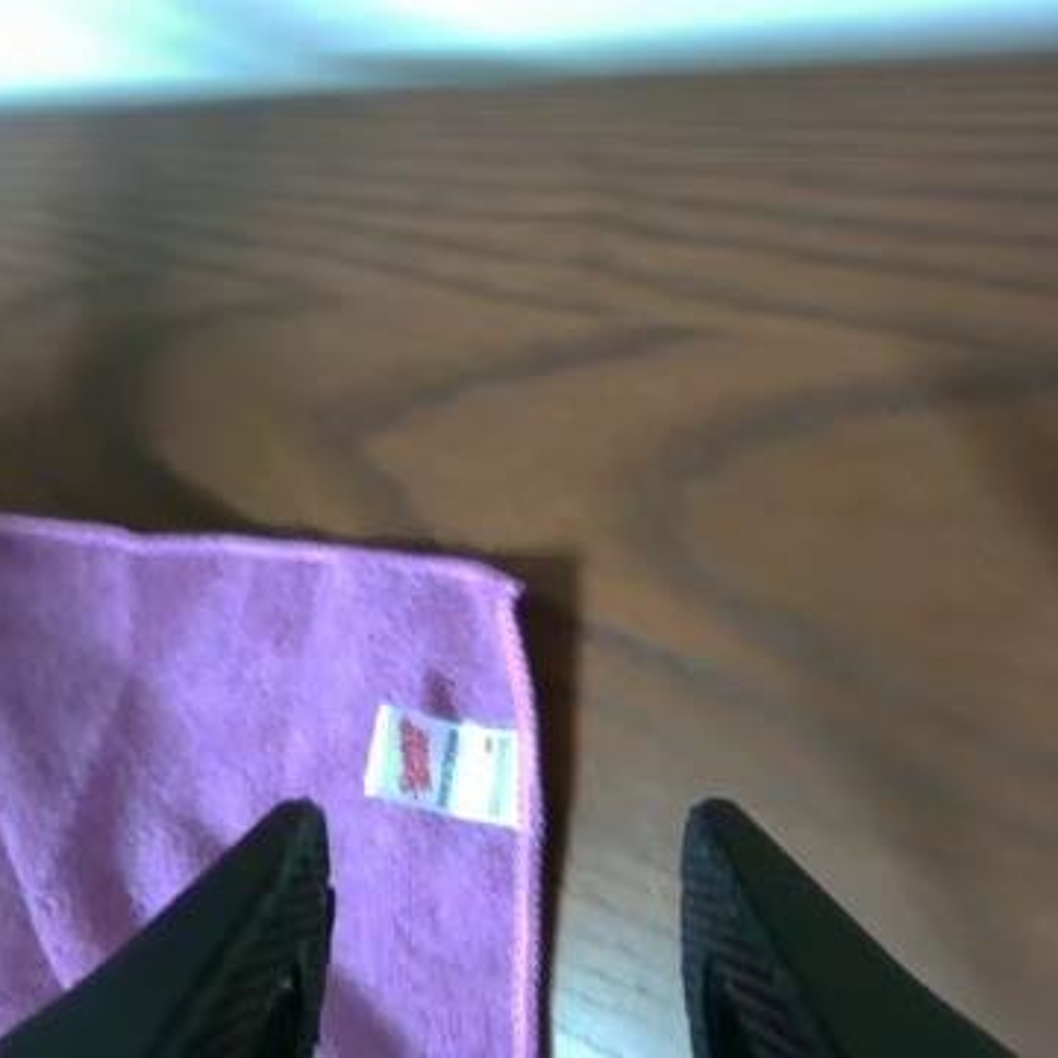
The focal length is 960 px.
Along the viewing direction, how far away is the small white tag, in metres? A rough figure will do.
Approx. 0.22 m.
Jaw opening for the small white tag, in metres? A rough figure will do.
Approx. 0.02 m.
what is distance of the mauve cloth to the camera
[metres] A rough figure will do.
Approx. 0.28 m.
